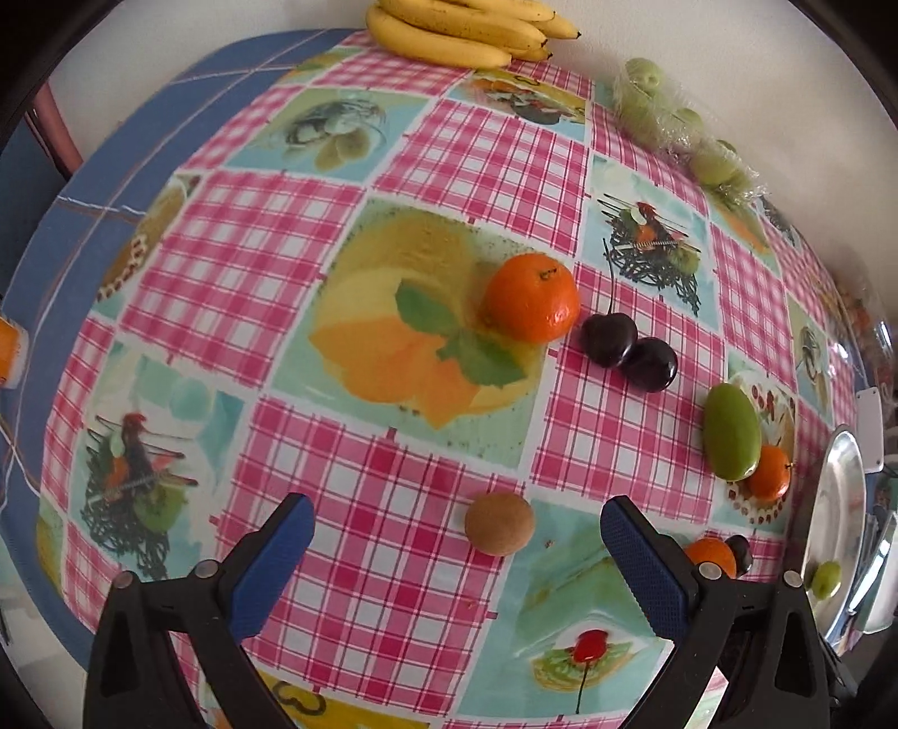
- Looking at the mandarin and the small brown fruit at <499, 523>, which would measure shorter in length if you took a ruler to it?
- the small brown fruit
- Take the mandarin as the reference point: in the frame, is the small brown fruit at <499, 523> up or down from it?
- down
